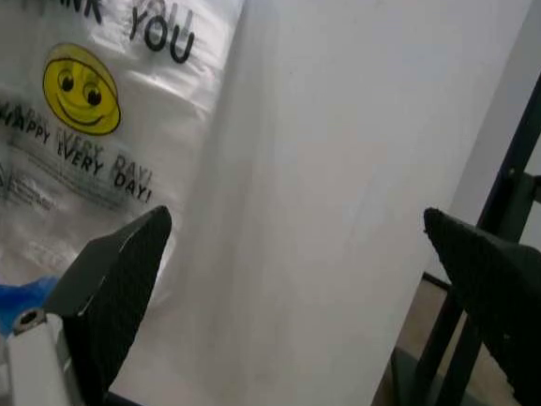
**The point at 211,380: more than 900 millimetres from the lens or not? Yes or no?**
No

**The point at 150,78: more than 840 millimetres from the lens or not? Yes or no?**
No

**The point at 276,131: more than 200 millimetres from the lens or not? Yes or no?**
Yes

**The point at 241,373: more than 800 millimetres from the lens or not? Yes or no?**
No

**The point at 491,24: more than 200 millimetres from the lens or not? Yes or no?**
Yes

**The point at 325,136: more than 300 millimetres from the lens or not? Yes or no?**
Yes

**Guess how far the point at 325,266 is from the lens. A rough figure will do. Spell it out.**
Four hundred thirty-three millimetres

